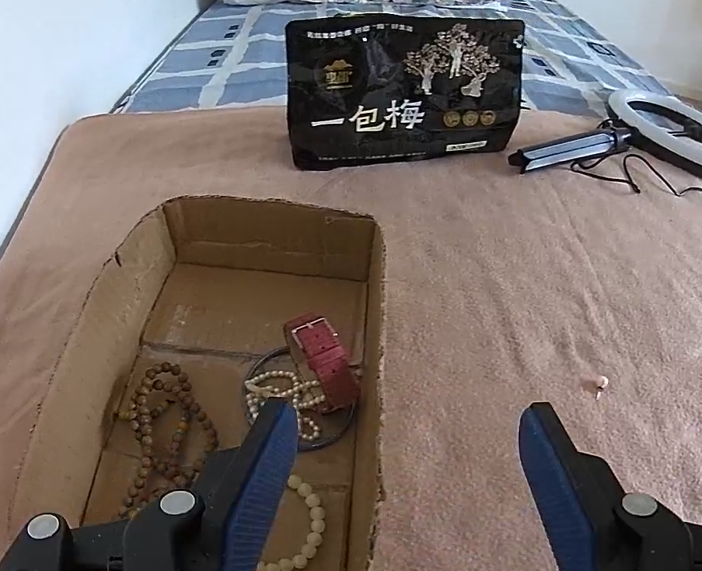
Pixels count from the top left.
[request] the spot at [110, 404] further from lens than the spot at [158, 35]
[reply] Nope
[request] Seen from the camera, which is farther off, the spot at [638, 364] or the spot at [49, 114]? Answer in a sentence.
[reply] When the spot at [638, 364] and the spot at [49, 114] are compared by camera distance, the farther is the spot at [49, 114].
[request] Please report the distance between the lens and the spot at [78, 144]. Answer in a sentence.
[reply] Seen from the camera, the spot at [78, 144] lies at a depth of 47.7 cm.
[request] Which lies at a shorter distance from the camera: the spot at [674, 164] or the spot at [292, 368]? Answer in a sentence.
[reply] Comparing the spot at [674, 164] with the spot at [292, 368], the nearer to the camera is the spot at [292, 368].
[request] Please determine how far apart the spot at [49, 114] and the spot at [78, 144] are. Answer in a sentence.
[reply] The Euclidean distance from the spot at [49, 114] to the spot at [78, 144] measures 5.8 cm.
